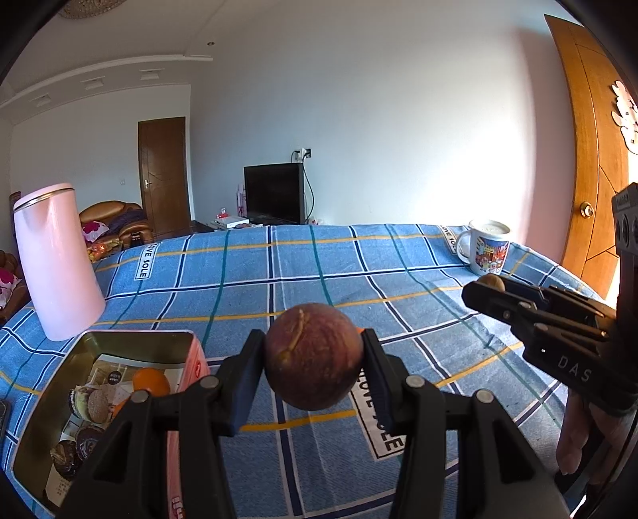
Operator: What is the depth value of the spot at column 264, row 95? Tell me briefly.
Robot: About 1780 millimetres.
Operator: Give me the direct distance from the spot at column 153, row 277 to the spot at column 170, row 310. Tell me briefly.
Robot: Estimated: 99 millimetres.
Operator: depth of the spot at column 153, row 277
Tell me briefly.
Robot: About 353 millimetres from the camera.
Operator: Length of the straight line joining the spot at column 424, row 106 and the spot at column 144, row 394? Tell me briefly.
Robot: Approximately 1435 millimetres.
